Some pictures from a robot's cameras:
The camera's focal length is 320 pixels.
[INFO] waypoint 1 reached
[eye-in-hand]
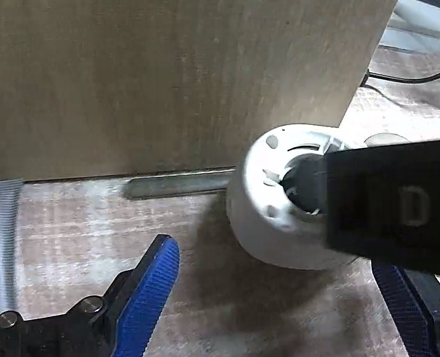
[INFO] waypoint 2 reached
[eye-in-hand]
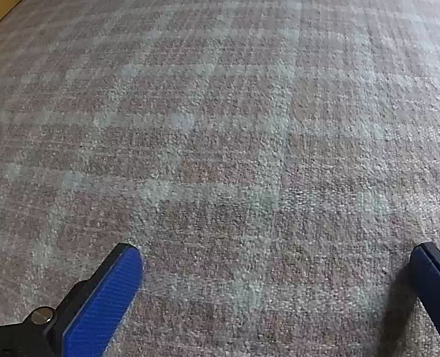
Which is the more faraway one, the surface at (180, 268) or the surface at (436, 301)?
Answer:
the surface at (180, 268)
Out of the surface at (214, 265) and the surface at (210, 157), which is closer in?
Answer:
the surface at (214, 265)
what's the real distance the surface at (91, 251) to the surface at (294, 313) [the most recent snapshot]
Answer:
about 9.8 cm
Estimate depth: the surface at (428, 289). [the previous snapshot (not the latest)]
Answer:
about 7.3 cm
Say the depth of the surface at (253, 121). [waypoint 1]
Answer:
about 14.0 cm
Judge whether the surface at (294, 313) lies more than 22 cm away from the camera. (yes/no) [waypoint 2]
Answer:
no
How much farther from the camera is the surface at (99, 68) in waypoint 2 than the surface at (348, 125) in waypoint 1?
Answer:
5.1 cm
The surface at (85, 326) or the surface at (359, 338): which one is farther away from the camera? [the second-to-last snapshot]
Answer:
the surface at (359, 338)
